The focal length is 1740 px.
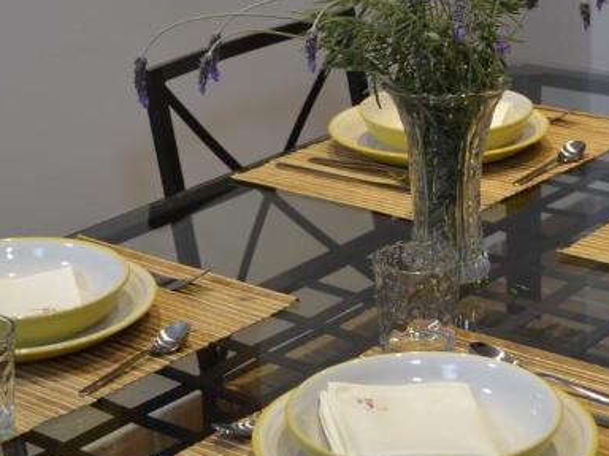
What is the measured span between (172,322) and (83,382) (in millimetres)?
157

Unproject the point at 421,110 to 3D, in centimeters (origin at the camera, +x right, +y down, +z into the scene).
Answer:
(12, -12, 180)

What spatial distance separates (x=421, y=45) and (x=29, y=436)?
554 millimetres

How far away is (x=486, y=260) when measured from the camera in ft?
6.32

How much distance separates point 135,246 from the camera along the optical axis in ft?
6.62

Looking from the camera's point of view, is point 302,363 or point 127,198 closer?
point 302,363

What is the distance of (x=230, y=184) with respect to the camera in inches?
87.2

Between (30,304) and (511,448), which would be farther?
(30,304)

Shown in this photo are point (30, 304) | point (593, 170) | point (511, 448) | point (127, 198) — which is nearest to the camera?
point (511, 448)

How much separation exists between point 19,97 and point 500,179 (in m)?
1.00

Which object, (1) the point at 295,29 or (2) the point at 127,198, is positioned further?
(2) the point at 127,198

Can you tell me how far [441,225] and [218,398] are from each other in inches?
14.9

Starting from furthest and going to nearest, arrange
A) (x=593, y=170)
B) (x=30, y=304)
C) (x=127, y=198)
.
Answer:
(x=127, y=198), (x=593, y=170), (x=30, y=304)

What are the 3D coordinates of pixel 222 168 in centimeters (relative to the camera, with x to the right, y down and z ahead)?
(-16, -11, 334)

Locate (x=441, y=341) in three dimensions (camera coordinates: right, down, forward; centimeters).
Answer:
(13, 11, 170)

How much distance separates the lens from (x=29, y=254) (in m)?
1.90

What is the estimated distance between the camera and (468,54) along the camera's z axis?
177cm

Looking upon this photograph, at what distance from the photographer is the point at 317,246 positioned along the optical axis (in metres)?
2.00

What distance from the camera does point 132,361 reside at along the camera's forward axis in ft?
5.56

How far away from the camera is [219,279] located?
74.7 inches

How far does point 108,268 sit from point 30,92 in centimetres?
110

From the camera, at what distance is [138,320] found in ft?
5.86

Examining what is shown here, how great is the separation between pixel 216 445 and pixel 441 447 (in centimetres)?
20
